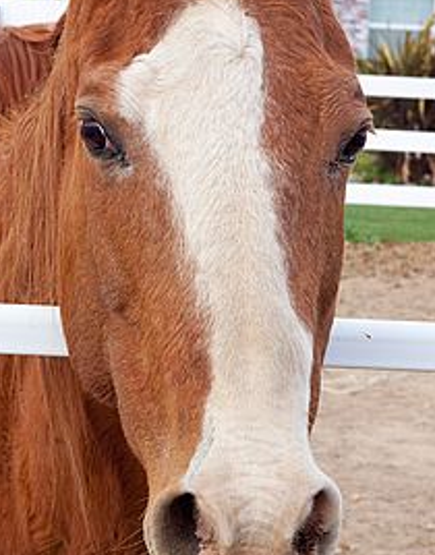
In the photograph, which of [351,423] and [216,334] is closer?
[216,334]

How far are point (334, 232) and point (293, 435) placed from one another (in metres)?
0.44

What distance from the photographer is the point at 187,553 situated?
6.92ft

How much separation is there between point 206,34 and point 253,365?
1.65 ft

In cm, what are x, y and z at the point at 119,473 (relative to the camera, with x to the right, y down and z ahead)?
(-15, 30, 272)

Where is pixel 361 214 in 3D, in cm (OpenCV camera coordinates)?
(144, -63, 1815)

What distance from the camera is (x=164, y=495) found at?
2.13 m

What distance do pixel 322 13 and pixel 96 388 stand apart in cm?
64

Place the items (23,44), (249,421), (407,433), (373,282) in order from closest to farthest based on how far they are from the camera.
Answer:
(249,421)
(23,44)
(407,433)
(373,282)

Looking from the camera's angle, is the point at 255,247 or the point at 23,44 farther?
the point at 23,44

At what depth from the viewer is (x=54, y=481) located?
9.18 feet

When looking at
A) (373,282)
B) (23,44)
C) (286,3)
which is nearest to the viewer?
(286,3)

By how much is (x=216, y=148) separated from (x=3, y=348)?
0.47 meters

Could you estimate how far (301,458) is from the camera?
2.08 m

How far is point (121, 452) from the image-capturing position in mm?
2710

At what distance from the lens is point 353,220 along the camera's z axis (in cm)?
1714

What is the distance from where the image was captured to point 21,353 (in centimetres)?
255

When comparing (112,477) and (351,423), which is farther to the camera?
(351,423)

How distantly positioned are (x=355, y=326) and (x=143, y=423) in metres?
0.41

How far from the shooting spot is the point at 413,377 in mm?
10453

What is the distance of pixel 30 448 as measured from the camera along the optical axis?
285cm

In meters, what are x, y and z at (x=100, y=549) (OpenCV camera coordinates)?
(-0.18, 0.42, 2.75)

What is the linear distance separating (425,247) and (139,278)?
1219 centimetres
